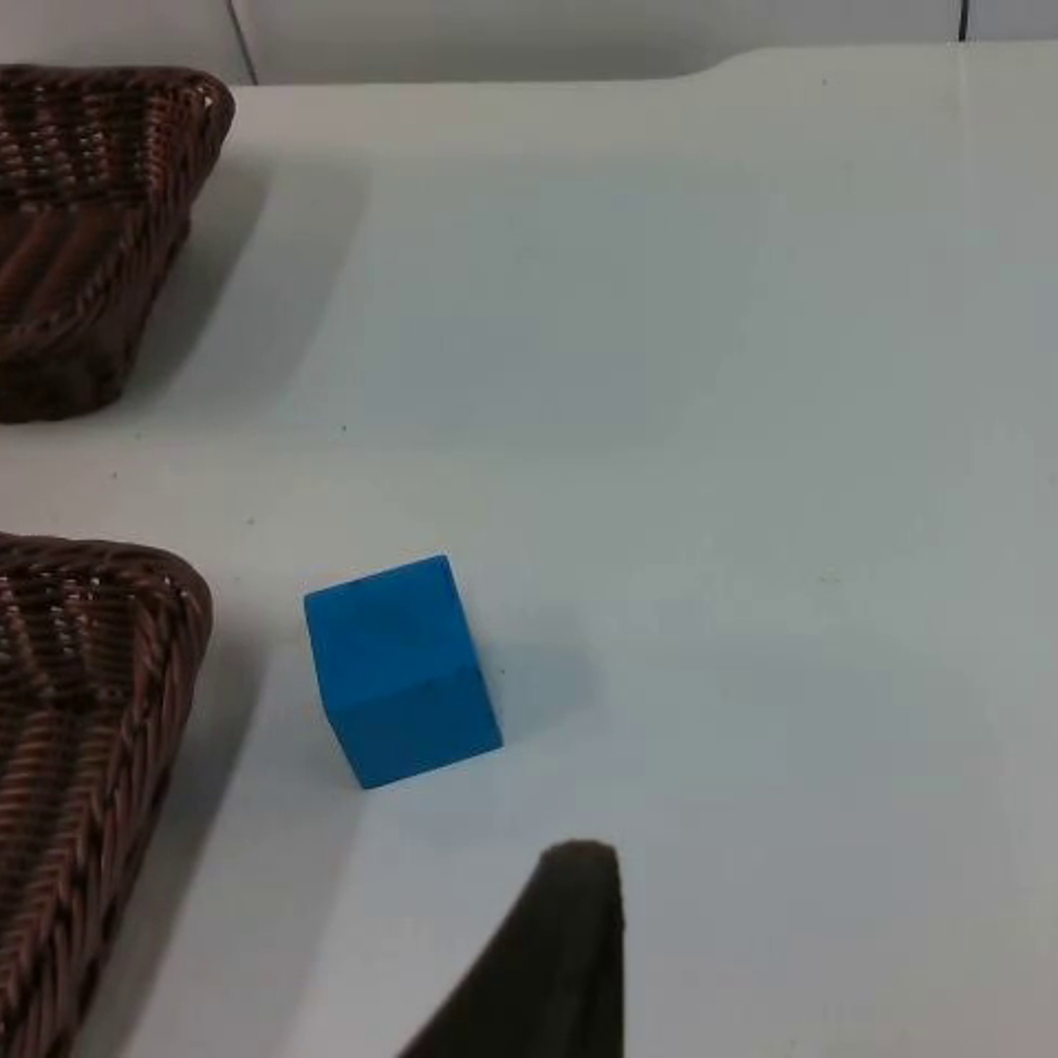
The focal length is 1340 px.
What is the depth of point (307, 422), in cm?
56.2
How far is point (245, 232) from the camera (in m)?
0.653
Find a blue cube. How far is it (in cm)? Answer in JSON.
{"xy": [404, 695], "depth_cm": 41.6}
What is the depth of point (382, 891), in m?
0.421
